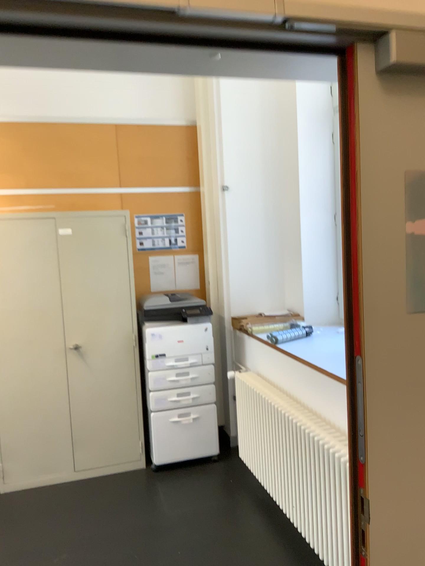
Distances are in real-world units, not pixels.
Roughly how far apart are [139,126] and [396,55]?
3.21 metres

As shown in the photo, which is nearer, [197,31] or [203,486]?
[197,31]

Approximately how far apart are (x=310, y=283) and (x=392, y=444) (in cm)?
262

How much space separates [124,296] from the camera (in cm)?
341

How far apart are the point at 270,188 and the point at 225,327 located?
115cm

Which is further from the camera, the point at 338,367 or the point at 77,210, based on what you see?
the point at 77,210

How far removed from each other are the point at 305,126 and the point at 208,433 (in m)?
2.41

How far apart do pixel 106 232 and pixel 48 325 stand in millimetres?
752

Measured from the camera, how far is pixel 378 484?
3.30ft

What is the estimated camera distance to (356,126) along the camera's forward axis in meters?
0.95

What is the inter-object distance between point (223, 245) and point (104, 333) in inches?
45.1

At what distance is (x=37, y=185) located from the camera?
3686mm

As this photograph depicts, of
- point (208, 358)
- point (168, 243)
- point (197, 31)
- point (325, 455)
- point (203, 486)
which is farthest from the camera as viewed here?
point (168, 243)

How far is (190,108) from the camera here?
13.0ft

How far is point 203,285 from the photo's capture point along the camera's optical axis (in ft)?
13.2

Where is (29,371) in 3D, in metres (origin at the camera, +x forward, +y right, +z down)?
(3.26, -1.25, 0.65)

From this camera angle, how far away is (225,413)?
3.55 m

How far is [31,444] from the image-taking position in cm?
329

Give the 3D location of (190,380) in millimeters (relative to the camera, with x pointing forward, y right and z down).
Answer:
(3449, -153, 750)

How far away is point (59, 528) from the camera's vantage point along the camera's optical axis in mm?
2791

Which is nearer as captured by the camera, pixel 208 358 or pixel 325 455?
pixel 325 455

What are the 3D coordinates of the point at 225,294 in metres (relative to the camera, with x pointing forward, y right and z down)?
(3.78, 0.11, 0.14)

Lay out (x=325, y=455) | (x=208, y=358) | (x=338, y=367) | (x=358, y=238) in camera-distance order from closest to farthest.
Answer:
(x=358, y=238) < (x=325, y=455) < (x=338, y=367) < (x=208, y=358)
